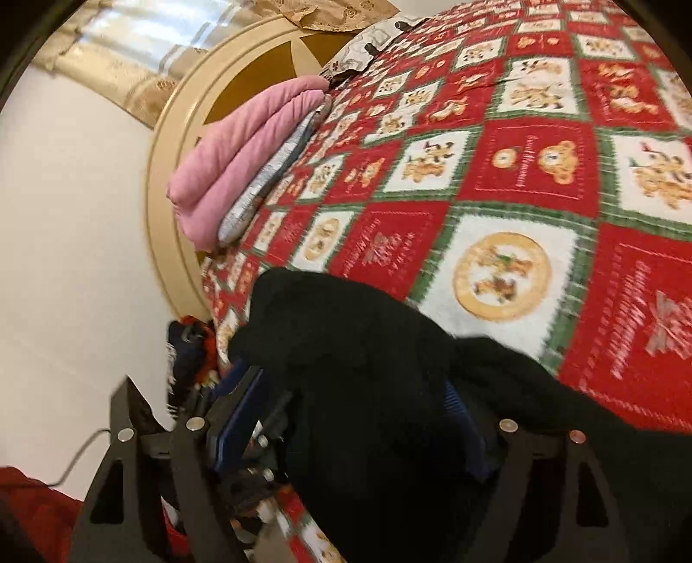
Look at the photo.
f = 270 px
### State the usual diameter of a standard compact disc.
12 centimetres.

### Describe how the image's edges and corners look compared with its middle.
The corners are darkened and the view is warped, as with a wide-angle lens.

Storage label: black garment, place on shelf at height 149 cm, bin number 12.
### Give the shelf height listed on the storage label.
The label lists a shelf height of 149 cm.

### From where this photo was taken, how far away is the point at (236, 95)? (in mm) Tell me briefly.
Its depth is about 750 millimetres.

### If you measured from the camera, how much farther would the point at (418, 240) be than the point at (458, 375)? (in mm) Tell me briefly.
Around 59 millimetres deeper.

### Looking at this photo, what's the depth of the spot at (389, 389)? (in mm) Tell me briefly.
131 millimetres.

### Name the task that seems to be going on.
Handling or folding laundry on a bed.

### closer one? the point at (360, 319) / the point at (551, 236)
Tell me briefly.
That's the point at (551, 236).

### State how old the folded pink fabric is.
Can't tell from the photo.

